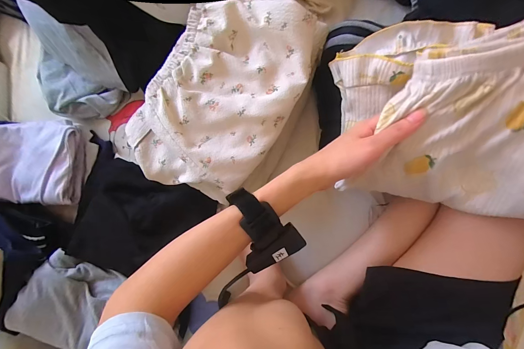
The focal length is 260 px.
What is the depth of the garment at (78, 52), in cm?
43.1
